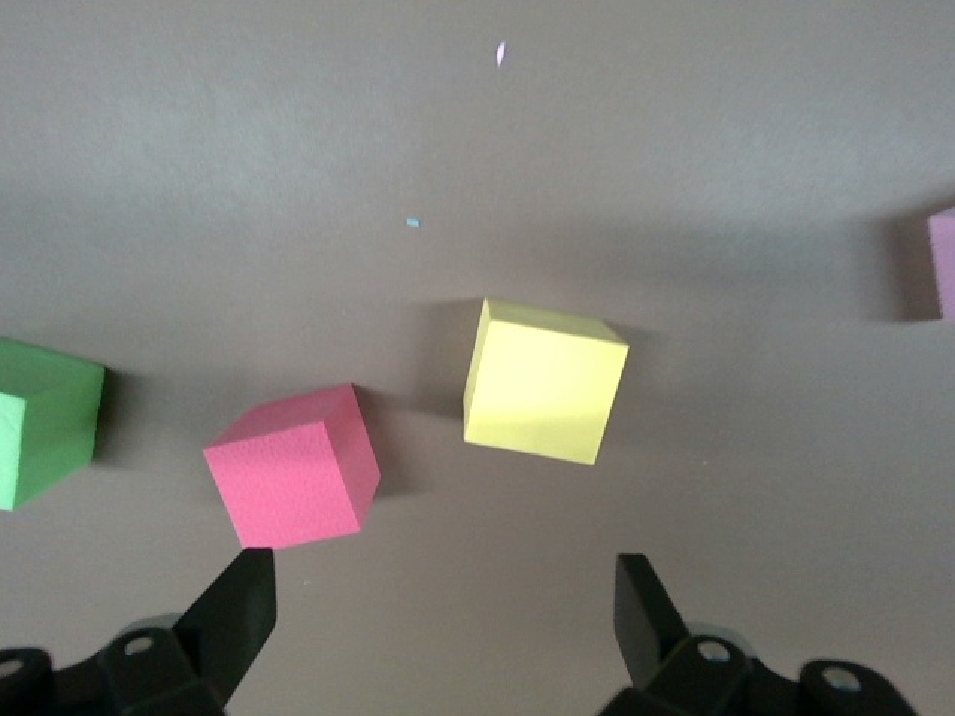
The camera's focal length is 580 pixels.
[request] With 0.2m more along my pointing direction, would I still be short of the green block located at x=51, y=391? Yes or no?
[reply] No.
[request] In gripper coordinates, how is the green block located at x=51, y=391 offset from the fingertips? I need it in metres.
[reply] Left: 0.199m, up: 0.039m and forward: 0.118m.
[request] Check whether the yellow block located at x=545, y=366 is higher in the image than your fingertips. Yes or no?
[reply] Yes.
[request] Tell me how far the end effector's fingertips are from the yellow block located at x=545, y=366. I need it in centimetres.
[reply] 12.0cm.
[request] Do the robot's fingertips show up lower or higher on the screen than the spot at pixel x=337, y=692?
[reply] Higher.
